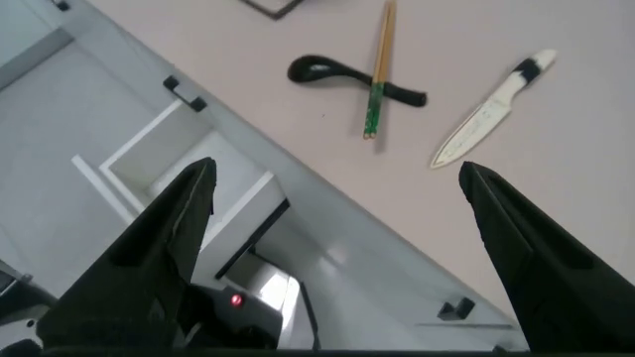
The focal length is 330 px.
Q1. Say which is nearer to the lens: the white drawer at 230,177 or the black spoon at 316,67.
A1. The black spoon.

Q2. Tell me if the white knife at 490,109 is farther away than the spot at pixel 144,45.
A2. No.

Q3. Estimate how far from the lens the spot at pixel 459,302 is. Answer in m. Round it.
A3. 0.39 meters.

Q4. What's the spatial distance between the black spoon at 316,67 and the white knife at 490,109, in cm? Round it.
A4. 20 centimeters.

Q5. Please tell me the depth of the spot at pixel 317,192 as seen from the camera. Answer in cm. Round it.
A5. 42 centimeters.

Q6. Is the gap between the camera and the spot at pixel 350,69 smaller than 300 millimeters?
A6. No.

